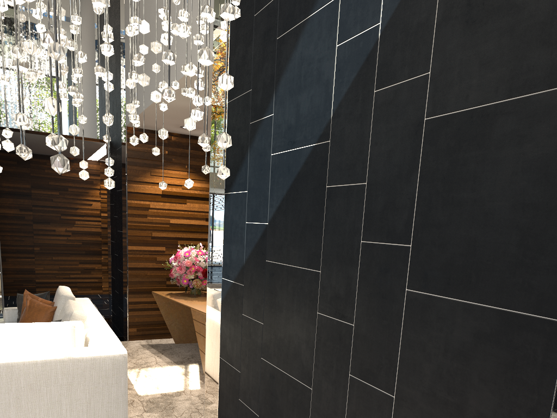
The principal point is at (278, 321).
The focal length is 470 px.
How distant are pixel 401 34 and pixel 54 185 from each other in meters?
9.43

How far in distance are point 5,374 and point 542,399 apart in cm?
322

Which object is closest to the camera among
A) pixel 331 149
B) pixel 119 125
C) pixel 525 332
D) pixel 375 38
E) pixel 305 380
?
pixel 525 332

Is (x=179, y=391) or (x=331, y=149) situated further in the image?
(x=179, y=391)

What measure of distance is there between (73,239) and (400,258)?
953 cm

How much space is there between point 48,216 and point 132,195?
14.4ft

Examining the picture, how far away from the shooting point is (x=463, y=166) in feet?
4.59

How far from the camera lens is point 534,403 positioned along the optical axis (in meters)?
1.23

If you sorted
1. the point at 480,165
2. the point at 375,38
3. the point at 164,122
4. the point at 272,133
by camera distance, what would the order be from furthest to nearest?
the point at 164,122, the point at 272,133, the point at 375,38, the point at 480,165

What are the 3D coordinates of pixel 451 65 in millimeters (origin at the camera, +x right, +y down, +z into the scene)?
(525, -777, 1420)

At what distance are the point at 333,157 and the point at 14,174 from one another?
9140mm

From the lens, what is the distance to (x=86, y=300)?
557 centimetres

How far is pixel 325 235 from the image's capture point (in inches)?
81.4

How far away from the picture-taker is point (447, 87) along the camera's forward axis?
1437mm

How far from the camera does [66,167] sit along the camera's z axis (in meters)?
1.06

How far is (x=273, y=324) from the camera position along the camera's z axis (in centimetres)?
255

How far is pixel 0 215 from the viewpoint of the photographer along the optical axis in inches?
359

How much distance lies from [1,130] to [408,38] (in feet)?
23.2

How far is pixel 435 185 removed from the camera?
150 cm

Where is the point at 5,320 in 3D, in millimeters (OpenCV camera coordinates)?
(-3099, -16, 5328)

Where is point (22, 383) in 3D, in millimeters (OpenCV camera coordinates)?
(-1774, 431, 3251)

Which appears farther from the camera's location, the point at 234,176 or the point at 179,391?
the point at 179,391

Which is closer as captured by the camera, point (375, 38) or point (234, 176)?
point (375, 38)
